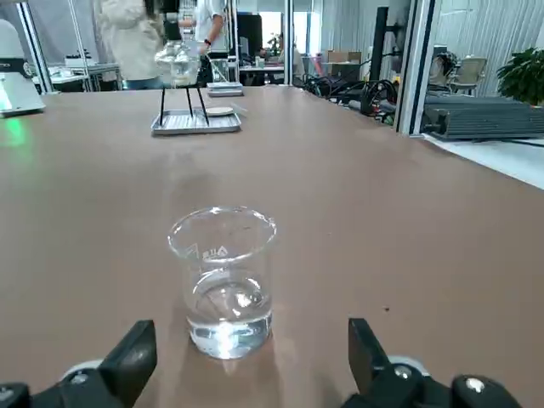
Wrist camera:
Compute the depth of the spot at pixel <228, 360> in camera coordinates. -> ~0.188 meters
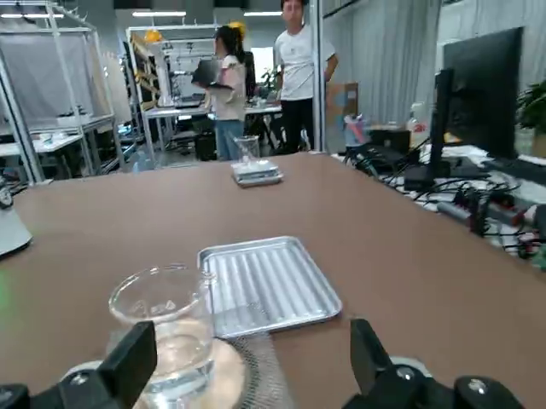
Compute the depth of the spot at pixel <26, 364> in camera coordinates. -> ~0.411 meters
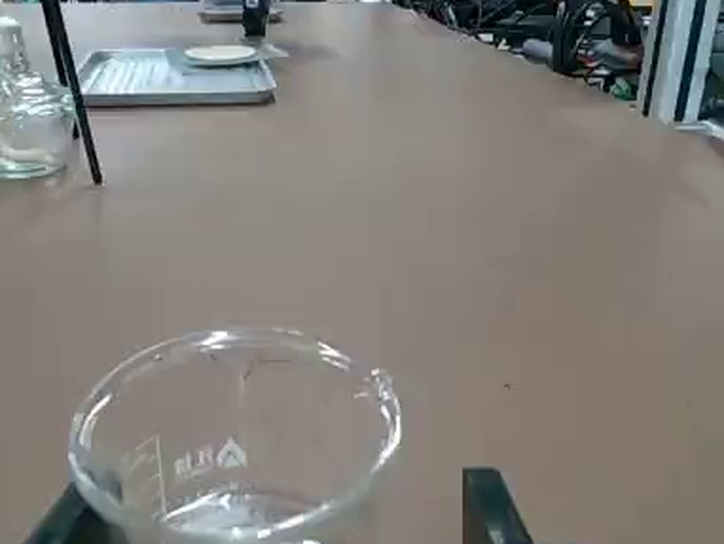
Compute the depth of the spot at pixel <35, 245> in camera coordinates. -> ~0.372 meters
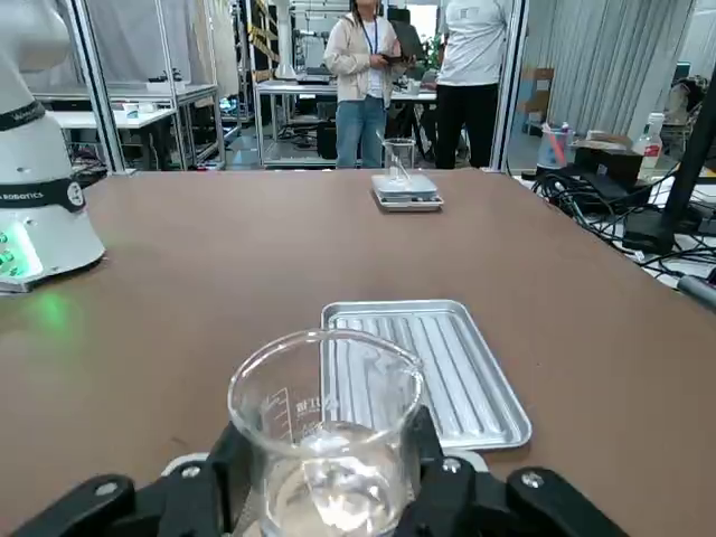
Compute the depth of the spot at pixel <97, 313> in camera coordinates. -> ~0.590 meters
